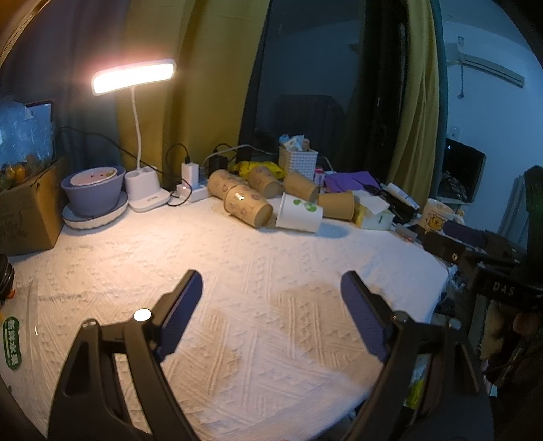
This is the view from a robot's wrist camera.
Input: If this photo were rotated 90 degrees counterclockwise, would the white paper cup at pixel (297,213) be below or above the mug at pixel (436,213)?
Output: Below
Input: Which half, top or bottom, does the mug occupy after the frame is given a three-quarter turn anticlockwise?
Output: Bottom
